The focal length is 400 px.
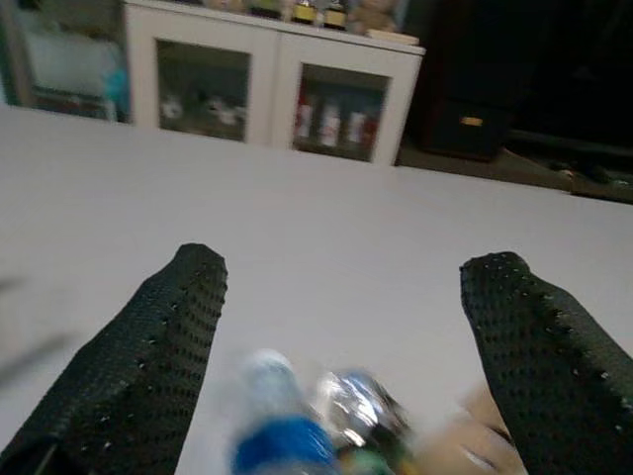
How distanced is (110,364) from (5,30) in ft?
4.490

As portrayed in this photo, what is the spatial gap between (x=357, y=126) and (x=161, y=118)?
1.731ft

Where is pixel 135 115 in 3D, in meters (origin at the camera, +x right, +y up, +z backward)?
(-0.467, 0.303, -1.016)

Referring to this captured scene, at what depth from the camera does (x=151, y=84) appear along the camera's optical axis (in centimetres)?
99.1

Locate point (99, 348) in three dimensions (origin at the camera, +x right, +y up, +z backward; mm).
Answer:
(-35, -18, -63)

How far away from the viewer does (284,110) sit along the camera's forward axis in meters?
1.026

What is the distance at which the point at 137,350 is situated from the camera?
0.204ft

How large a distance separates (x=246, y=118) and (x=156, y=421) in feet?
3.439

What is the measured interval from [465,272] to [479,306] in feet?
0.034

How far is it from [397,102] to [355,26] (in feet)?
1.073

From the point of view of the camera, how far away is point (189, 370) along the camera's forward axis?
0.076 meters

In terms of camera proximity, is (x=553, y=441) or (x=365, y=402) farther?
(x=365, y=402)

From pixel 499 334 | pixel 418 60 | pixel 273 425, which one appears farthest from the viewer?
pixel 418 60

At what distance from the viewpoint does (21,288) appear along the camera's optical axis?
0.282m

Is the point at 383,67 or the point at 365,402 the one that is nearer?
the point at 365,402

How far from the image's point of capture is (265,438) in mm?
167

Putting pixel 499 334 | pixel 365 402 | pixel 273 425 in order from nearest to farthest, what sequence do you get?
pixel 499 334
pixel 273 425
pixel 365 402

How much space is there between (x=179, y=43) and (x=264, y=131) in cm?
29.4

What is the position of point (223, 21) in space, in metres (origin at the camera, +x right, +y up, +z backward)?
(-0.222, 0.499, -0.932)

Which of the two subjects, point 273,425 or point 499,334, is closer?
point 499,334

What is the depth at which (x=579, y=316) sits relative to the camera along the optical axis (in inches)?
2.79

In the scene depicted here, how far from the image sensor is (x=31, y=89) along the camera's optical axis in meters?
1.108

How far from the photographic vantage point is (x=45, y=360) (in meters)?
0.231
